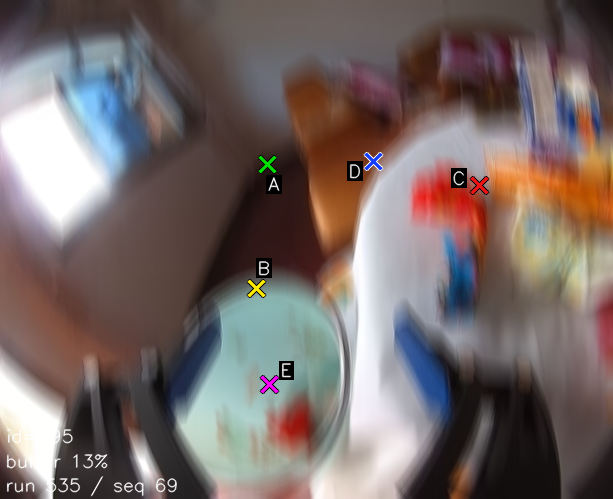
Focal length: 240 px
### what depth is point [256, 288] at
10.5 in

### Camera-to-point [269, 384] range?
13.1 in

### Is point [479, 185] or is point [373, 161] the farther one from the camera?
Point [373, 161]

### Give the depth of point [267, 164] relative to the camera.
98.5 in

